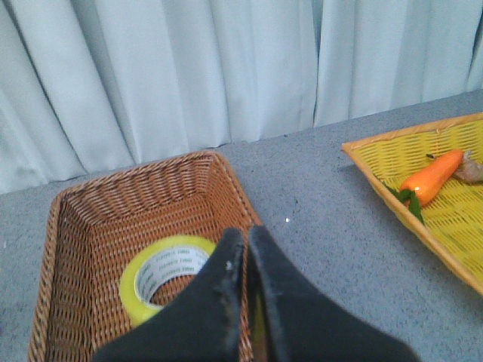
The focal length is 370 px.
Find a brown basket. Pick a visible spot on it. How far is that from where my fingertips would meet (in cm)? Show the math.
Where the fingertips would meet: at (240, 271), depth ≈ 11.6 cm
Brown basket: at (104, 219), depth ≈ 53.2 cm
Ahead = object depth - fingertip depth = 53.2 - 11.6 = 41.6 cm
Right of the fingertips ≈ -19.5 cm
Down from the fingertips ≈ 4.3 cm
Straight-line distance = √(ahead² + right² + down²) = √(41.6² + (-19.5)² + 4.3²) = 46.1 cm
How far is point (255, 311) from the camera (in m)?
0.08
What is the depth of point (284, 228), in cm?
51.1
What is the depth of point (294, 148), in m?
0.67
